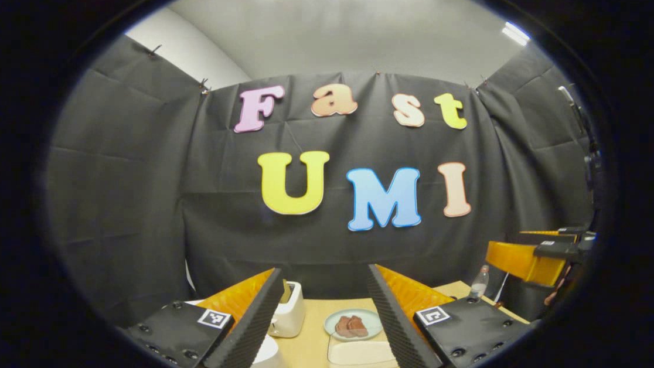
Tell me how far into the scene the spot at <399, 218> sits, measured from the camera.

0.807 meters

From the spot at <175, 242>, how far is the spot at <238, 93>?

1.129 meters

How far away from the viewer does the spot at <382, 120> sit?

0.895 meters

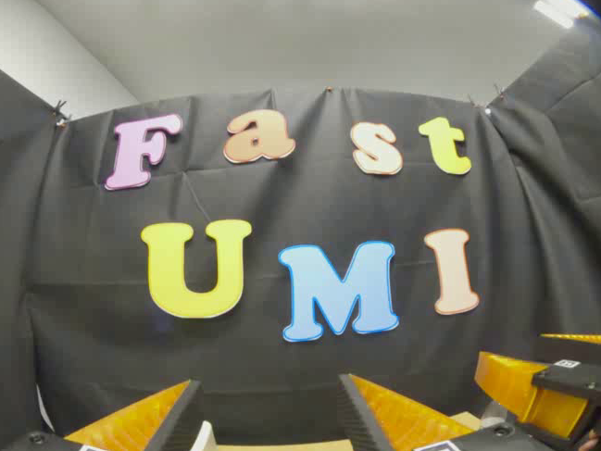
Tell me how far into the scene the spot at <248, 65> sits, measured from the camera.

2.278 meters

From the spot at <465, 399>, how far is the spot at <248, 65>?

2.915 meters

How far away from the viewer does the spot at <486, 300> sit?

0.726 meters

